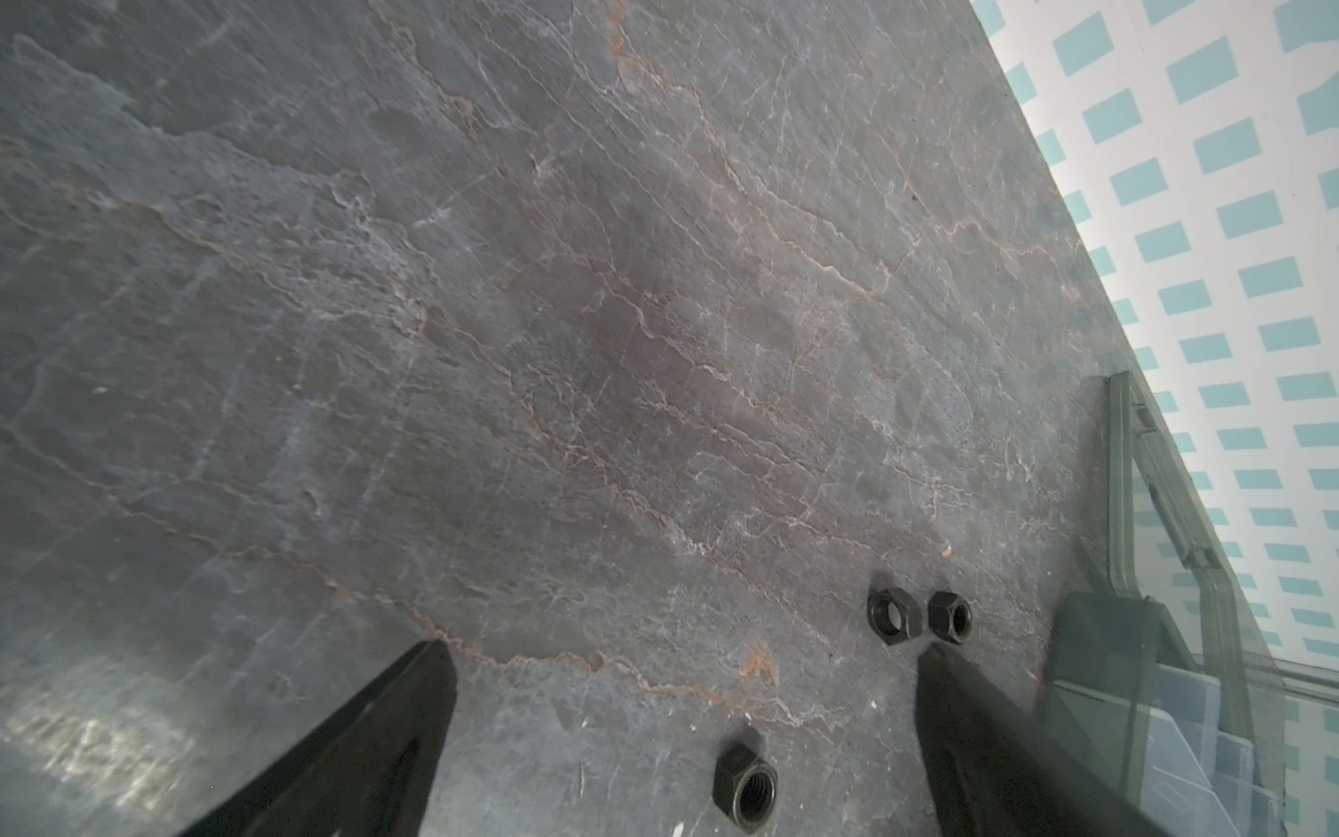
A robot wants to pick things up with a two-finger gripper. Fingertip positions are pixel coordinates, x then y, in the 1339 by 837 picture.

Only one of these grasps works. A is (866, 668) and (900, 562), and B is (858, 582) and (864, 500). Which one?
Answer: A

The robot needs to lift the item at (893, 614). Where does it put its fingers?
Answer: [[880, 655], [888, 571]]

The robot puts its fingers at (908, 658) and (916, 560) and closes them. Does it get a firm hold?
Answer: No

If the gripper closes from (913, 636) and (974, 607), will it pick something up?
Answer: Yes

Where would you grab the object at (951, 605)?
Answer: [[941, 663], [947, 571]]

